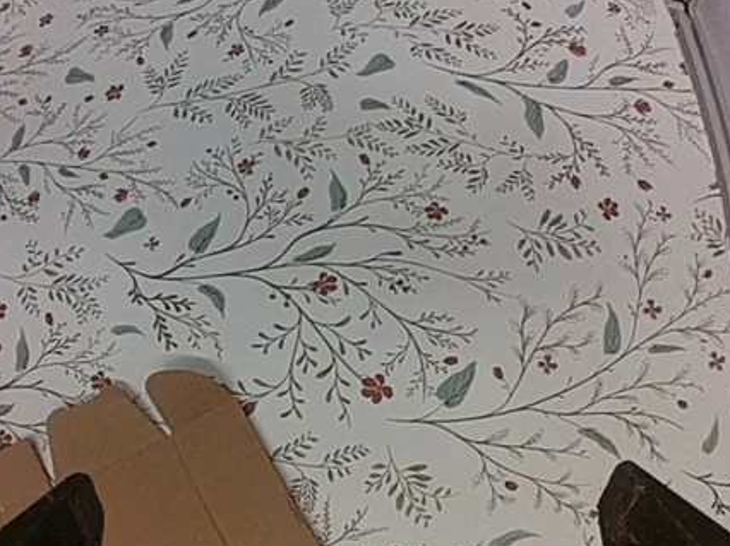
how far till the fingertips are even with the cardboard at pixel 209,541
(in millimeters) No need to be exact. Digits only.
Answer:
132
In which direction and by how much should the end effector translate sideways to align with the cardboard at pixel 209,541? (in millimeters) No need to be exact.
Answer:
81 left
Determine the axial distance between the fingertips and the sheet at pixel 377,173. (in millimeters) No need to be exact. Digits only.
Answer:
322
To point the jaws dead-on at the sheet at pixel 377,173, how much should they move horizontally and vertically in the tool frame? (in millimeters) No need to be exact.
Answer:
25 right / 63 down
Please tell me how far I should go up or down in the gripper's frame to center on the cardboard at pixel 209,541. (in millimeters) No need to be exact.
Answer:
222 down
